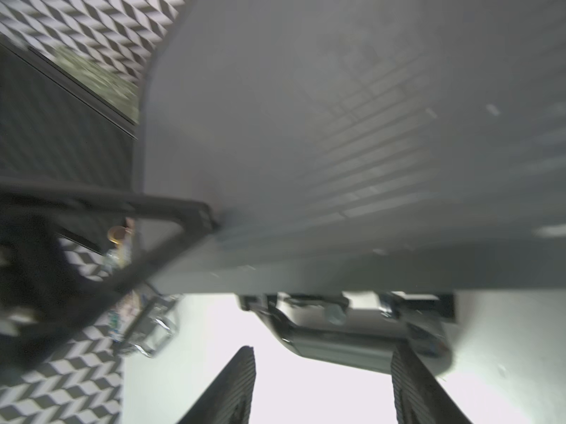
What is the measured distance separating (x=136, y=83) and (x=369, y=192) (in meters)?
0.647

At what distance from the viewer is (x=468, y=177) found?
0.207 ft

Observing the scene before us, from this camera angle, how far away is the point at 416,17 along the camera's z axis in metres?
0.075

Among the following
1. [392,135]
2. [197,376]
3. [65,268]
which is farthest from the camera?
[197,376]

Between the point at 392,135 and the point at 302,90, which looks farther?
the point at 302,90

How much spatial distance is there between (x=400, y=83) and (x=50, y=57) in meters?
0.672

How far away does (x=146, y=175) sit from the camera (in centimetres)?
20.0

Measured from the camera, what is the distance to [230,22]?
5.95 inches

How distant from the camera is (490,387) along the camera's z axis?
0.387 ft

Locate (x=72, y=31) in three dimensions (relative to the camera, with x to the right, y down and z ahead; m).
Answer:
(-0.372, -0.299, 0.451)

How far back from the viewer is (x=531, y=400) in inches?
4.23

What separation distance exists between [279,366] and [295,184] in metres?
0.183

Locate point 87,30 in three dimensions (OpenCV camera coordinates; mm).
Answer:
(-348, -302, 453)

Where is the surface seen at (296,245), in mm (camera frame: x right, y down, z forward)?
(6, 12, 93)

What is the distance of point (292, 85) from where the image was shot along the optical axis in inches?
4.23

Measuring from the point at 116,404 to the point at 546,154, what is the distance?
74.2 centimetres

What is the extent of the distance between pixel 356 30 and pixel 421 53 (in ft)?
0.098

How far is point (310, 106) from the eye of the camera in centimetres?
9.9

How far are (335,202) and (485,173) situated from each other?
0.139ft

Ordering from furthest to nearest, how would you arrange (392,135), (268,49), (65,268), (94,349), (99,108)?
(94,349) → (99,108) → (268,49) → (65,268) → (392,135)

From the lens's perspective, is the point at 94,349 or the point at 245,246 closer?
the point at 245,246

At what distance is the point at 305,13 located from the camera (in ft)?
0.359

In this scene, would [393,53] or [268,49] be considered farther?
[268,49]
